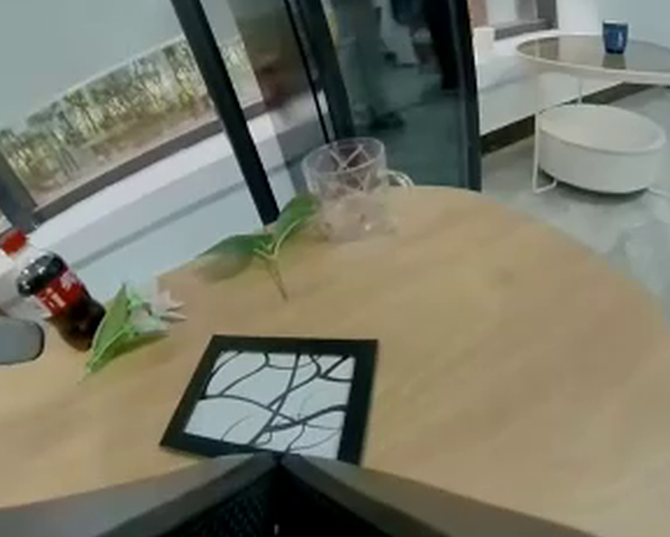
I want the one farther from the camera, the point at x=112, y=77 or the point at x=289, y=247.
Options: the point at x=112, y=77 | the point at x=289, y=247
the point at x=112, y=77

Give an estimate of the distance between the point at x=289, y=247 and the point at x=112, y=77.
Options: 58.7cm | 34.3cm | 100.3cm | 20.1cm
100.3cm

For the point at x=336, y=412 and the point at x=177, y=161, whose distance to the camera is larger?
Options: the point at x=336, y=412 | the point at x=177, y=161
the point at x=177, y=161

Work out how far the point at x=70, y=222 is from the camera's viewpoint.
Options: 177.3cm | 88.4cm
88.4cm

